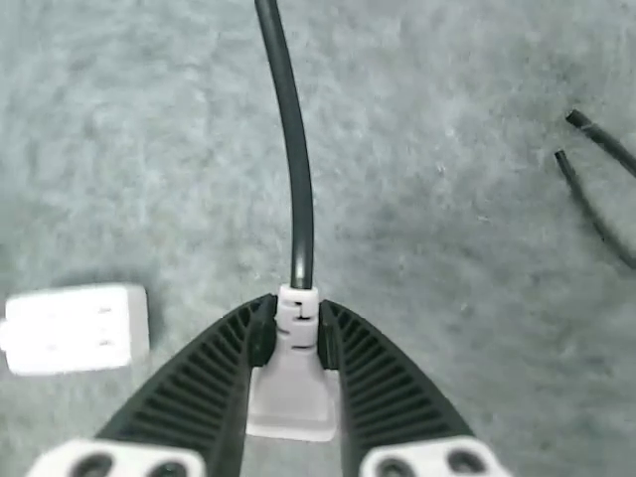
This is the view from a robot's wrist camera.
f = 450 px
How far apart, point to point, are the surface at <397, 337> and the surface at <47, 100>? Measure in centimeters. Answer: 18.5 cm.
Depth to the surface at <47, 100>, please. Measure in centimeters. Answer: 19.9 cm.
How far is the surface at <397, 337> from me, looking through this camera? Measure in centimeters. Answer: 18.5 cm.
What is the direct line distance between the surface at <361, 79> and the surface at <251, 206>? Measure in centimeters. Answer: 7.3 cm.
Estimate depth: the surface at <251, 206>. Measure in centimeters. Answer: 19.2 cm.
Between the surface at <236, 387> and the surface at <516, 15>, which is nearer the lens? Answer: The surface at <236, 387>.
